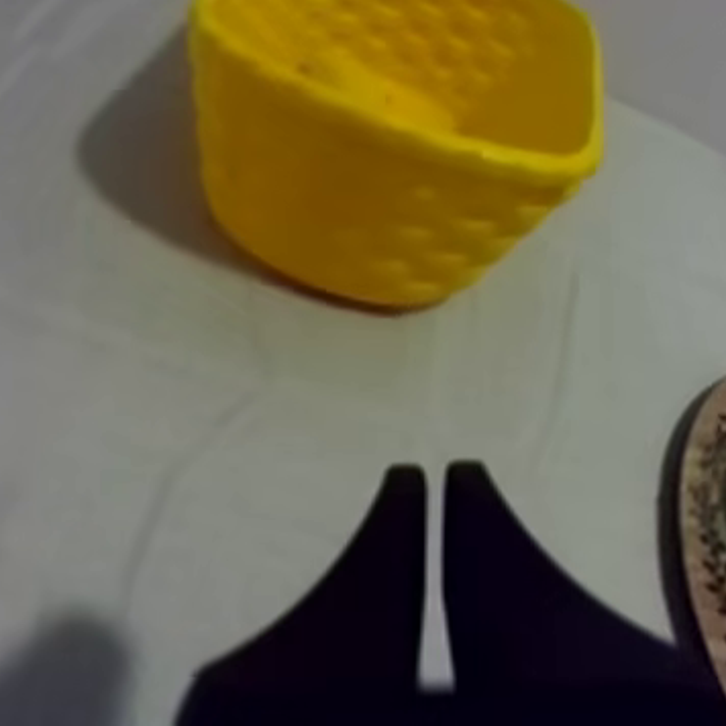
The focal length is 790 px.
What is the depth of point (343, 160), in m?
0.305
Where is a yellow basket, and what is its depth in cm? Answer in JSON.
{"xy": [398, 72], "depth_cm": 50.2}
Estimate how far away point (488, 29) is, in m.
0.472
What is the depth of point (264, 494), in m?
0.298
